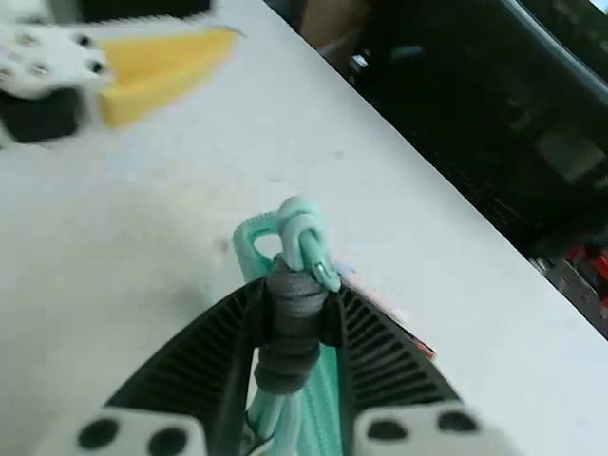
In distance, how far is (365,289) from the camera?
15.83 inches

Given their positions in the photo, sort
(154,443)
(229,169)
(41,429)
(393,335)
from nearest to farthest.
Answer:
(154,443) → (393,335) → (41,429) → (229,169)

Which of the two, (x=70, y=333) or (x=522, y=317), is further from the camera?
(x=522, y=317)

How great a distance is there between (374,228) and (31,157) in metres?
0.305

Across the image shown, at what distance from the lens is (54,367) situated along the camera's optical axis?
0.279m

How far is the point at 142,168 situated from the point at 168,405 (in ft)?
1.044

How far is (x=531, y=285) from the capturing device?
49.5 centimetres

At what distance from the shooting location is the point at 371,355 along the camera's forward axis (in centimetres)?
10.1

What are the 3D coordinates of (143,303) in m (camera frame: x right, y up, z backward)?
(-0.127, -0.056, -0.318)

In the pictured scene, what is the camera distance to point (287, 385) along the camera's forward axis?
0.432 ft

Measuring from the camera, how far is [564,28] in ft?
1.789

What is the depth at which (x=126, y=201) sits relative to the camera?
0.348m

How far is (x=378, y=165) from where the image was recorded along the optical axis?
1.572 ft

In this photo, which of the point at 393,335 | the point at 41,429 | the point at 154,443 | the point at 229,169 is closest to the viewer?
the point at 154,443

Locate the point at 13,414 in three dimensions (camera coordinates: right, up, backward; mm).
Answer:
(-185, -114, -260)

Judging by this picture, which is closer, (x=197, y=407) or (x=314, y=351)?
(x=197, y=407)

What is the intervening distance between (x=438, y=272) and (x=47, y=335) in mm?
347

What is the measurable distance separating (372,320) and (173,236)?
26.8 cm

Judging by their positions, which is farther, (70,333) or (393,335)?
(70,333)

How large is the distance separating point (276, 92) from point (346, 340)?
40.3cm

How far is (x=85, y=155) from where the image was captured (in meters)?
0.351

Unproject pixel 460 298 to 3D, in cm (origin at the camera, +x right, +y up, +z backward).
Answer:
(15.0, -7.3, -44.4)

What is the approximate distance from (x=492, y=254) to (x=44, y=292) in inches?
17.15
